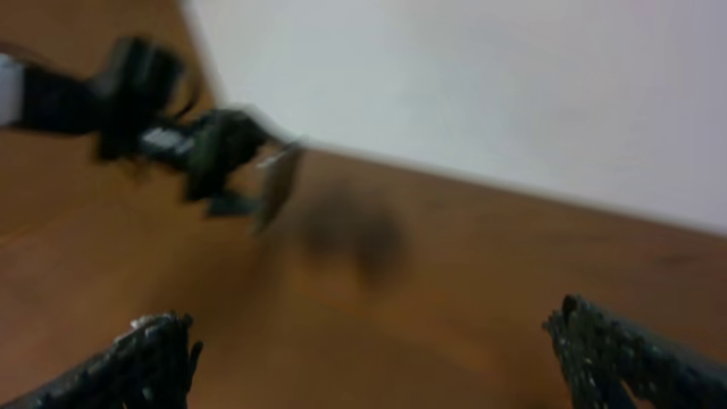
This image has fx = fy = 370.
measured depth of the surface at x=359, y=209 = 26 inches
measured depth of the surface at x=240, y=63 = 36 inches
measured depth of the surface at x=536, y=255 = 20 inches
